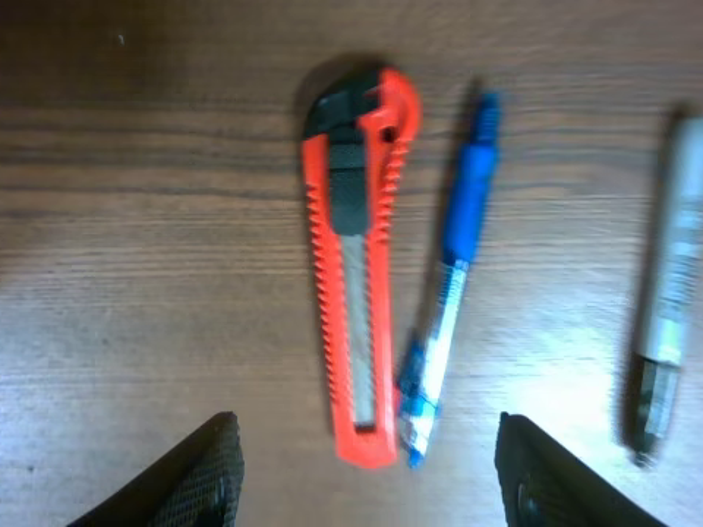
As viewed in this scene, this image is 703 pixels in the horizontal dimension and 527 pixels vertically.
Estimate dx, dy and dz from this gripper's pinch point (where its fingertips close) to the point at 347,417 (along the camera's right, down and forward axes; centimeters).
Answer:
(-0.5, 2.7, 9.5)

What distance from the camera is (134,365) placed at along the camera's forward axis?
0.19m

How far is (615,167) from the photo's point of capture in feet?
0.53

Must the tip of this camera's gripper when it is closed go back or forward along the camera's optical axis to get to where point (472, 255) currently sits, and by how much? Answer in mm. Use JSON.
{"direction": "forward", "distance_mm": 70}

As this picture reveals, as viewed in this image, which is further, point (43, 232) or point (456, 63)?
point (43, 232)

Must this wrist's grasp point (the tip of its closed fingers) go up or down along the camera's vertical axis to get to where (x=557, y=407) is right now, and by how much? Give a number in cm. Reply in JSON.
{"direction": "down", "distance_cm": 2.4}

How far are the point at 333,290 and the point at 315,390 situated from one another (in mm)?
45

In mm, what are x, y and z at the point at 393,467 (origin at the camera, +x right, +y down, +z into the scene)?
(18, 87, 202)

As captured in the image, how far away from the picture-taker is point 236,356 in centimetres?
18.8

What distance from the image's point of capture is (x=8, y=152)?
0.17 meters

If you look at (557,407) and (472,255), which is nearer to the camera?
(472,255)

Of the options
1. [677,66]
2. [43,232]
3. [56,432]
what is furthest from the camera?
[56,432]

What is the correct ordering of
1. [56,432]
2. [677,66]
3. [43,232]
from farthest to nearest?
[56,432] > [43,232] > [677,66]

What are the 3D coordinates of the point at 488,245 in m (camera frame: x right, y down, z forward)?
(0.050, -0.007, 0.171)

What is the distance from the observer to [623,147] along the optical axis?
0.16m

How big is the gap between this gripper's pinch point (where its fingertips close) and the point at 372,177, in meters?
0.09

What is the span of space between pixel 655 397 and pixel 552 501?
14.4 centimetres

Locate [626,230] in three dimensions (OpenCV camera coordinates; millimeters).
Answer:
(100, -12, 168)

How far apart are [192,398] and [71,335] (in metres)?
0.05

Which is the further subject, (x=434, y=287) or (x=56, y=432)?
(x=56, y=432)

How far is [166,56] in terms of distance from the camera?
0.16m

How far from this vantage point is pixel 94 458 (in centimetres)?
20.5

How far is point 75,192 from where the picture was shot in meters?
0.17

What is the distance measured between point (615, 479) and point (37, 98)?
0.27m

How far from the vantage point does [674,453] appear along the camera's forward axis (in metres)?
0.20

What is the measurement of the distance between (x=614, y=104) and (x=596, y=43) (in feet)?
0.07

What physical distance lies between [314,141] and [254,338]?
79 mm
